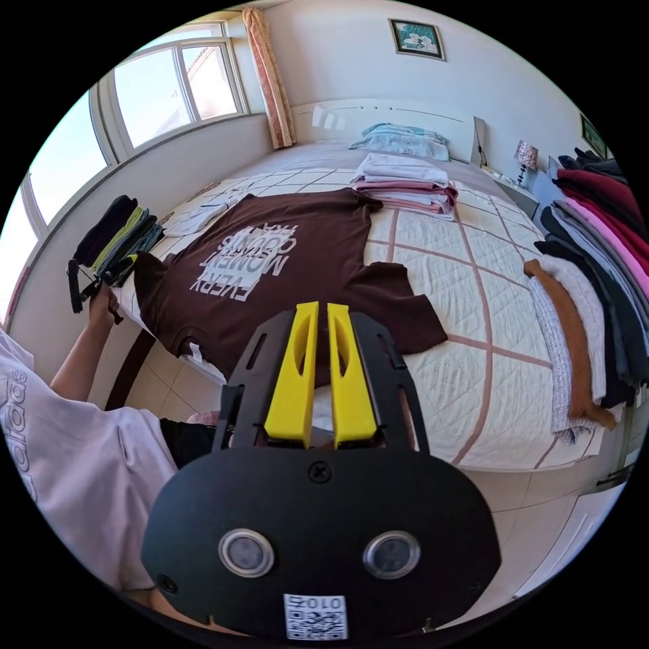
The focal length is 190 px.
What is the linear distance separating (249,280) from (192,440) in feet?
1.02

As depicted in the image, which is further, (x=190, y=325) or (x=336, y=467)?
(x=190, y=325)

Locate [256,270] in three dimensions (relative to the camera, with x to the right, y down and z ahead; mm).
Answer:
(-138, -125, 356)

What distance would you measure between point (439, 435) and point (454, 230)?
1.572ft

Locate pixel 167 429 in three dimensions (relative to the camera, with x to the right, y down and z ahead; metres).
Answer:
(-0.289, 0.179, 0.246)

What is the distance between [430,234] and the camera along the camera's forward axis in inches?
14.72

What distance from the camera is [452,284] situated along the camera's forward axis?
289 mm

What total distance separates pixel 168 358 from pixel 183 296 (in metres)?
1.01

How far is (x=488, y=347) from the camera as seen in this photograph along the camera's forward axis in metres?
0.22

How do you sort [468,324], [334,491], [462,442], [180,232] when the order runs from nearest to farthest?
[334,491] < [462,442] < [468,324] < [180,232]

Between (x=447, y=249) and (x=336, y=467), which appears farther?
(x=447, y=249)

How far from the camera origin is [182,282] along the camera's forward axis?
38.3 centimetres

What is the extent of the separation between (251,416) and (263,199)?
767 mm

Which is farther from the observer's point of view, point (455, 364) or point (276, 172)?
point (276, 172)

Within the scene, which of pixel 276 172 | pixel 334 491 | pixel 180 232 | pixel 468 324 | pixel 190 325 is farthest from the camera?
pixel 276 172

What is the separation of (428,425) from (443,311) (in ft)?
0.56

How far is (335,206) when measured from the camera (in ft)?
1.50

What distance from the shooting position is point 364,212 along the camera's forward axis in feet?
1.36

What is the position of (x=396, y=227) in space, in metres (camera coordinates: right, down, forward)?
(0.173, -0.251, 0.398)

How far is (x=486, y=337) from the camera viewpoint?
9.06 inches

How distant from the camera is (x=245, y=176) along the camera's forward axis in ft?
3.03

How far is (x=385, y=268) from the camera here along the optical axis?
296mm

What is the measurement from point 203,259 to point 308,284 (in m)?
0.32
